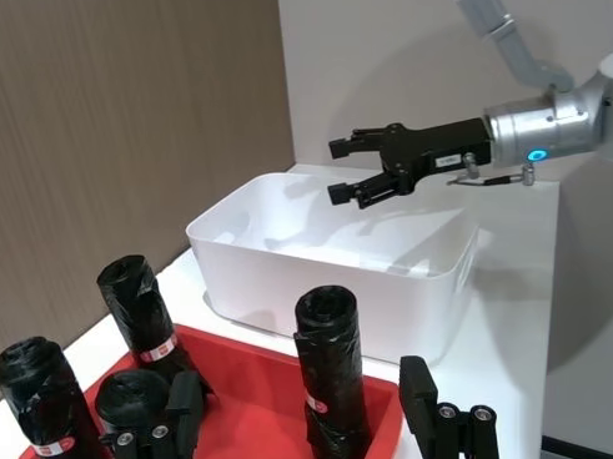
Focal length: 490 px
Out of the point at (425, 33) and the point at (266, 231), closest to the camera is the point at (266, 231).
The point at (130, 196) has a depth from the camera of 63.4 centimeters.
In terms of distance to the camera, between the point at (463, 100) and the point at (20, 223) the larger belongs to the point at (463, 100).
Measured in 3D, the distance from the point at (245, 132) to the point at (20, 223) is 44.5 centimeters.
